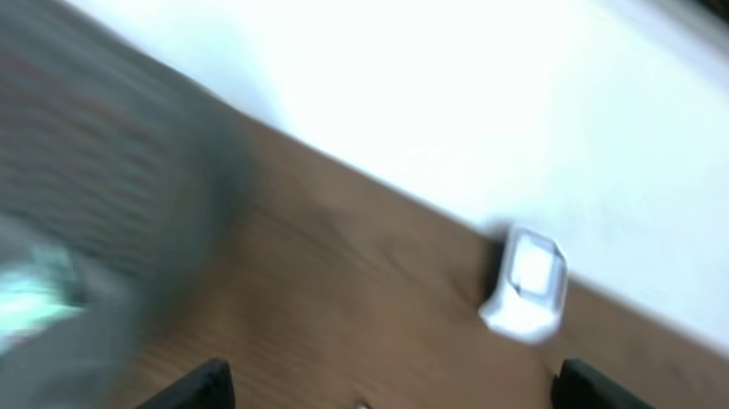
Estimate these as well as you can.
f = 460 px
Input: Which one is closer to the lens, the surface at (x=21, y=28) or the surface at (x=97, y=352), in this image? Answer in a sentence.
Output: The nearer one is the surface at (x=97, y=352).
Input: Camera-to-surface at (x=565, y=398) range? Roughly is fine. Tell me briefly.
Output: 87 millimeters, roughly.
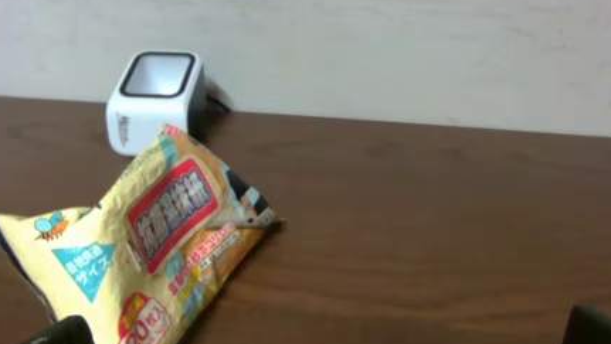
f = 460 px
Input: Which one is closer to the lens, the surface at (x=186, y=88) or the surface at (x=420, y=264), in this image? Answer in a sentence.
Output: The nearer one is the surface at (x=420, y=264).
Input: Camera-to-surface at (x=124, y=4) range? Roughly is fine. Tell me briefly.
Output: 593 millimeters, roughly.
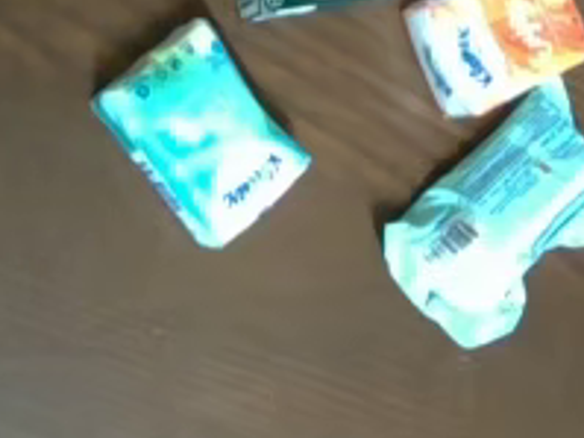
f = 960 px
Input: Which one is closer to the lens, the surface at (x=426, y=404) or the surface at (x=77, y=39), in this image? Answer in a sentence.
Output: The nearer one is the surface at (x=77, y=39).
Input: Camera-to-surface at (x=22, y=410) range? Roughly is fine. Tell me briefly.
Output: 357 millimeters, roughly.
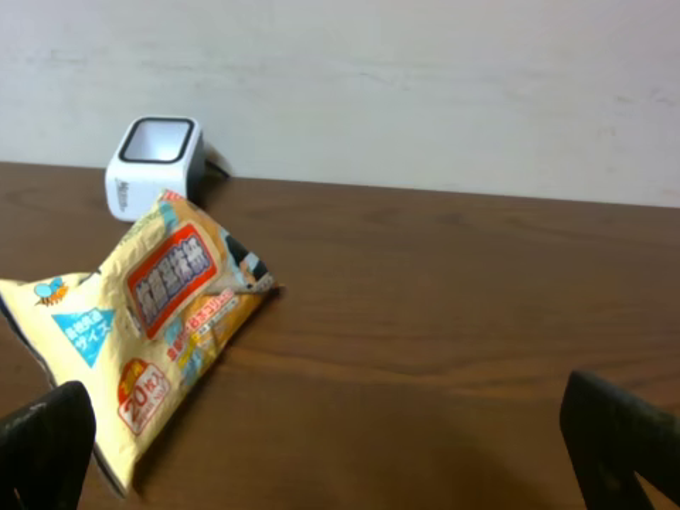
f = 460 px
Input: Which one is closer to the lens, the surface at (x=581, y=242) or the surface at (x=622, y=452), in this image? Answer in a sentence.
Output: The nearer one is the surface at (x=622, y=452).
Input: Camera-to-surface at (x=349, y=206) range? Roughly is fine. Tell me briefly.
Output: 563 millimeters, roughly.
